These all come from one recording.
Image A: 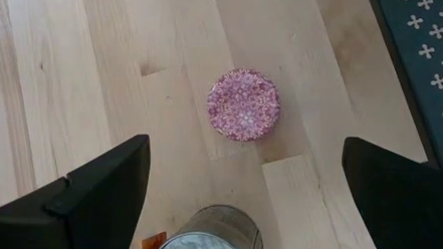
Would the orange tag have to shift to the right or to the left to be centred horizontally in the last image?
right
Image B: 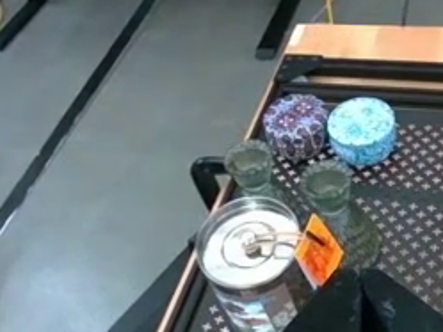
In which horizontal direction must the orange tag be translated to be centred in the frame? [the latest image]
left
